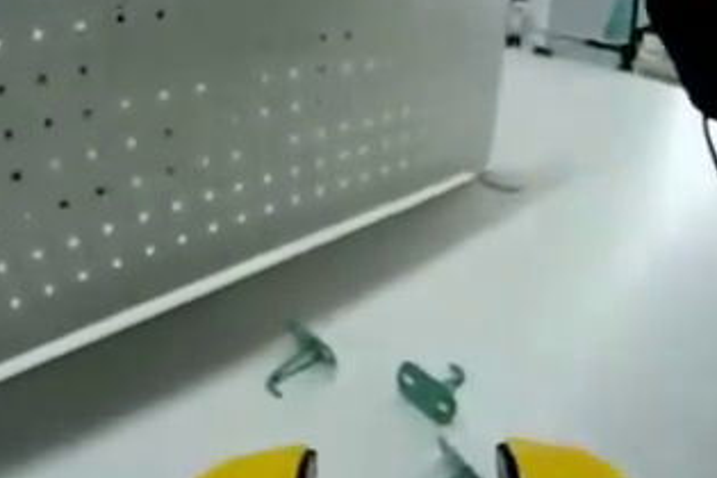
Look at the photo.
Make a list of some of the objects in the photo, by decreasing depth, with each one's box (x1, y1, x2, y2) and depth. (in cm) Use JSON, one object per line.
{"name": "green plastic hook", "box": [266, 323, 337, 398], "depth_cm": 29.3}
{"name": "green plastic hook", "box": [396, 362, 467, 426], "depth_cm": 25.3}

